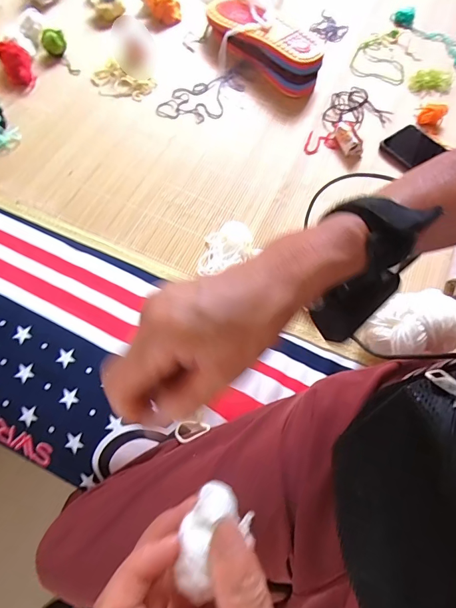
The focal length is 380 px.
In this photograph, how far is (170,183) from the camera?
1.878 feet

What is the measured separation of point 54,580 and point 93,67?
2.486 feet

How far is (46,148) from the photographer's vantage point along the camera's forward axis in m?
0.595

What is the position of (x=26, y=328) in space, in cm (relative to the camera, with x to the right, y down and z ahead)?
(-24.6, 3.0, 45.8)

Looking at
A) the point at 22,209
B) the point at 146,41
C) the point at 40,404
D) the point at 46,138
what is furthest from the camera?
the point at 146,41

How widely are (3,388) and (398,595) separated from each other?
42.5cm

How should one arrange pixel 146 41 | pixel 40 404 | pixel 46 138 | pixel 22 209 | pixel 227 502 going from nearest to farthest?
pixel 227 502 < pixel 40 404 < pixel 22 209 < pixel 46 138 < pixel 146 41

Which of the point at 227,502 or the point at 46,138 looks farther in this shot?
the point at 46,138

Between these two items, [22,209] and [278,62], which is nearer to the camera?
[22,209]

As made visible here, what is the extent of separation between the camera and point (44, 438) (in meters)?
0.424

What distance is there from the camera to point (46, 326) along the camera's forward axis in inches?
18.12

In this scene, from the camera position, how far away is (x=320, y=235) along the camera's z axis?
0.216m

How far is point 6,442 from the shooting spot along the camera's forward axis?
1.435 ft

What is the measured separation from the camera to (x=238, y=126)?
0.638 m

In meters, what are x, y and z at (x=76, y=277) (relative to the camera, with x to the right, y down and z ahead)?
(-0.200, -0.036, 0.497)

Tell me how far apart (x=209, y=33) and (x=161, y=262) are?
19.71 inches

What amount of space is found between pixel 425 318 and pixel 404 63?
561 mm

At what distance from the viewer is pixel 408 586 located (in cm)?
20.9

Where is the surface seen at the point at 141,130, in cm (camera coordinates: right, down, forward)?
(-14.4, -29.1, 62.9)

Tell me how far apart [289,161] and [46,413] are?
0.494m

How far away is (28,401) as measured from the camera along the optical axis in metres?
0.430

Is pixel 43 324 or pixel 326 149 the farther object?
pixel 326 149

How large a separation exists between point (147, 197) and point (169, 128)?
0.150 metres
